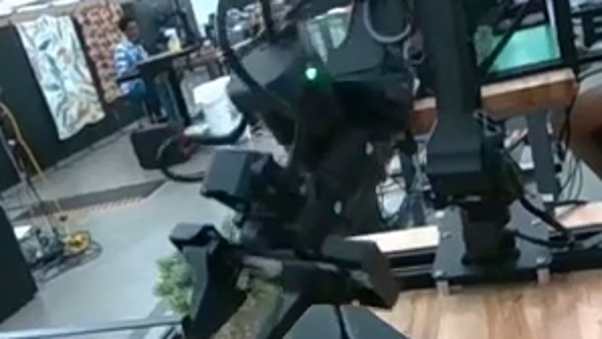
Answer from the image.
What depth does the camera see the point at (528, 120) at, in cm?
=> About 169.5 cm from the camera.
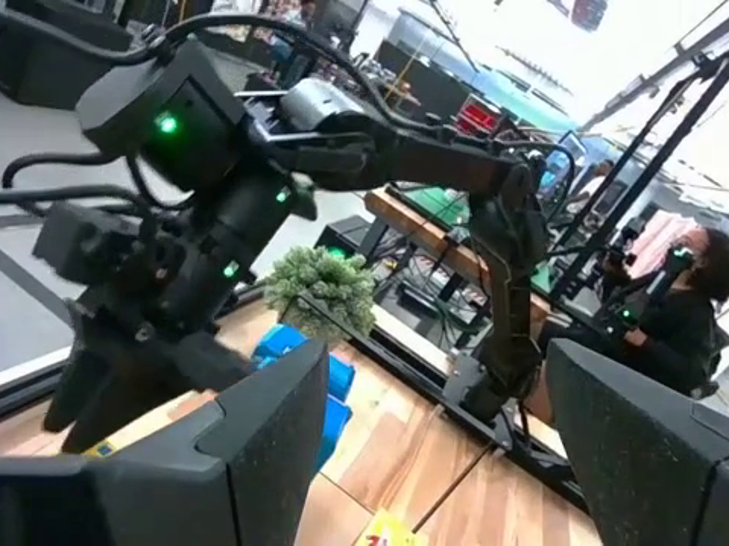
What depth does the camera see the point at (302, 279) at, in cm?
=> About 63.5 cm from the camera.
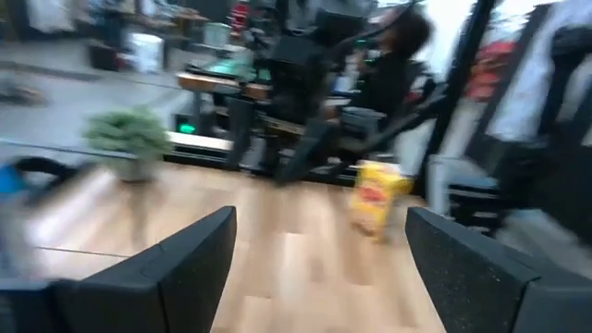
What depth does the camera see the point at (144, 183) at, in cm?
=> About 60.3 cm from the camera.
